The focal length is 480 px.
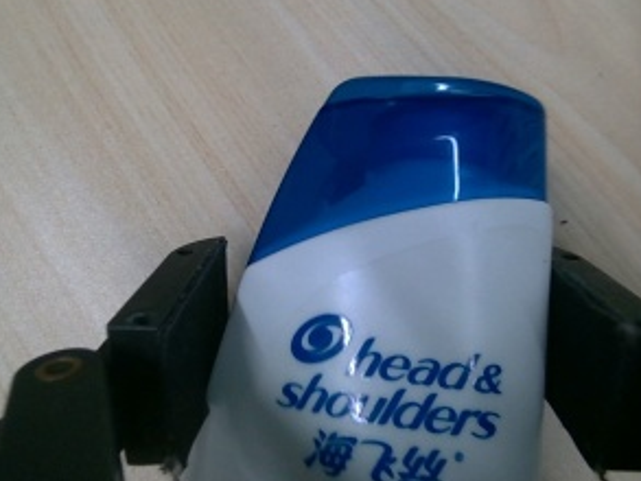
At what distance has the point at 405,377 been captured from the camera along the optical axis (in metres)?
0.068

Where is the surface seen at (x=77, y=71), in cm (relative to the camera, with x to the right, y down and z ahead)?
(-6.1, -4.3, 11.9)

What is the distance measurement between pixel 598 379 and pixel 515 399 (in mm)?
13

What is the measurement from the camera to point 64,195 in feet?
0.372

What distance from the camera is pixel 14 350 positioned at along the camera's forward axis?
4.20 inches

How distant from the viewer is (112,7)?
12.2 centimetres

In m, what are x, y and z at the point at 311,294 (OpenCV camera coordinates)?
(-0.001, 0.008, 0.073)

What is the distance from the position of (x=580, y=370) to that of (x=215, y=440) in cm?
5.9

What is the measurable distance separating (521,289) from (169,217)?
0.256ft

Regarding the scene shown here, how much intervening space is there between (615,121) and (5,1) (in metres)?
0.158

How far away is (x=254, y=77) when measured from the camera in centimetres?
11.8

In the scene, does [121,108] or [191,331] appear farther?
[121,108]

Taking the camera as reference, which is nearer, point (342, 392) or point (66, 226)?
point (342, 392)

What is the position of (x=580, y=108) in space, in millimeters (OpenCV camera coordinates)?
(64, -32, 115)

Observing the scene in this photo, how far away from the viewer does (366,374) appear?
0.225 feet

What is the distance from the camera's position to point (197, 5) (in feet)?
0.400

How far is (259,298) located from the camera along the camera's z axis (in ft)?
0.250

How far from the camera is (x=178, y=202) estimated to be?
4.43 inches

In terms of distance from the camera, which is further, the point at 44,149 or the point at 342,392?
the point at 44,149

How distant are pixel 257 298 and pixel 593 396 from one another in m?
0.054

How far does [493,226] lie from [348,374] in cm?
3.1
